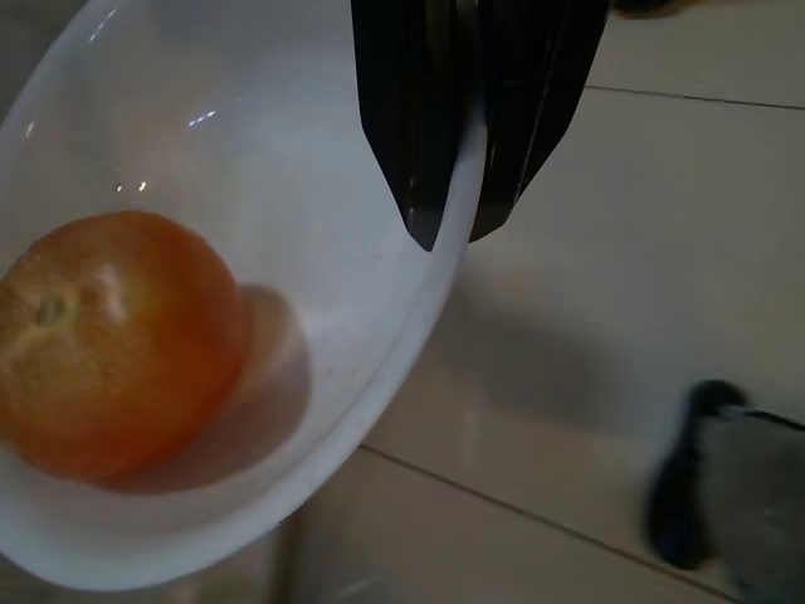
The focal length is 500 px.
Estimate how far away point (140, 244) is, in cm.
11.6
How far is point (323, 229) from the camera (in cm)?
14.0
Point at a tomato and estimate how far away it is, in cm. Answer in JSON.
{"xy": [113, 345], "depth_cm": 11.1}
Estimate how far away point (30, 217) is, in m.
0.163
